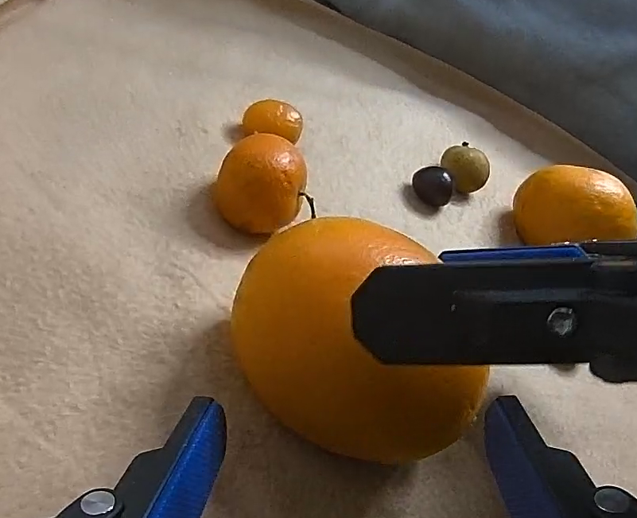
| camera-to-surface at 607,403 distance | 0.205 metres |
| farther object (the surface at 20,441 | the surface at 220,56) | the surface at 220,56 |
| point-to-point distance the surface at 20,441–the surface at 173,395 | 0.047 metres |
| the surface at 173,395 distance to camera | 0.132 metres |
| the surface at 456,274 camera depth | 0.081 metres |
| farther object (the surface at 285,460 | the surface at 517,371) | the surface at 517,371 |
| 3D distance between the surface at 607,403 and the surface at 456,274 | 0.186 metres |
